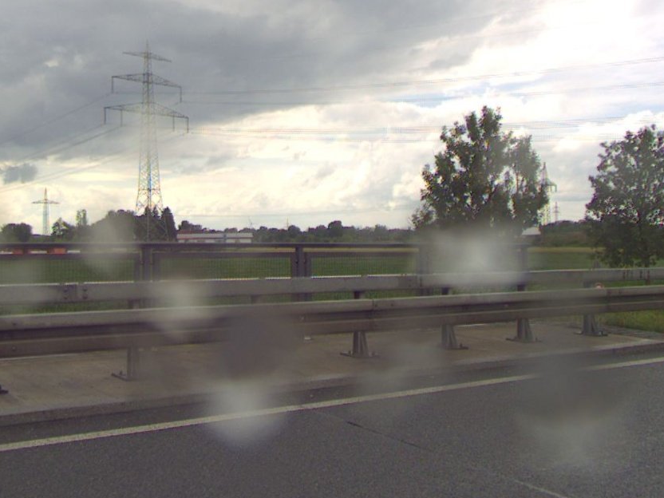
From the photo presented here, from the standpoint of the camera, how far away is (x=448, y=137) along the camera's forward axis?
42.1 metres

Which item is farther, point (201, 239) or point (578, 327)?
point (578, 327)

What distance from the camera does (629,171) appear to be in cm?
4729

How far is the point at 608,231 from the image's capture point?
5063 cm

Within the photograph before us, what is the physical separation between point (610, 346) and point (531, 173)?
32.5 m

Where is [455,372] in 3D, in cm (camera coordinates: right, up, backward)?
(116, -115, -814)

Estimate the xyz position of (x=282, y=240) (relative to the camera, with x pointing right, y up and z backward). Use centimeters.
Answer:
(-59, 10, -914)

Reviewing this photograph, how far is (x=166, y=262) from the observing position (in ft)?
27.0

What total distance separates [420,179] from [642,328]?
3051 cm

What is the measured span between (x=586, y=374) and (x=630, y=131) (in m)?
46.4

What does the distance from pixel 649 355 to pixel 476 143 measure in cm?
3148

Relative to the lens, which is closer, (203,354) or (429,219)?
(203,354)

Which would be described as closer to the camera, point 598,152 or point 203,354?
point 203,354

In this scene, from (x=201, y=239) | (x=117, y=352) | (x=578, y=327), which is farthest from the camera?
(x=578, y=327)

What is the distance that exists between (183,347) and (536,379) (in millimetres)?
3409

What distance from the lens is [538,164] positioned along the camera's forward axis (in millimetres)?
41236

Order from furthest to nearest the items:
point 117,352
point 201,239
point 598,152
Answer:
point 598,152 → point 201,239 → point 117,352

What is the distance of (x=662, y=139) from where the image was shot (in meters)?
47.1

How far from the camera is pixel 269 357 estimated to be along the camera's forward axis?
7638 mm

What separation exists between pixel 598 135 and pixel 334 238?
4239 cm

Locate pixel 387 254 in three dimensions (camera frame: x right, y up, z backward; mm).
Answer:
(663, -60, -10339)

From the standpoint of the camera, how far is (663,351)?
9.82 meters

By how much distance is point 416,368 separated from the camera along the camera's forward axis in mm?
7906
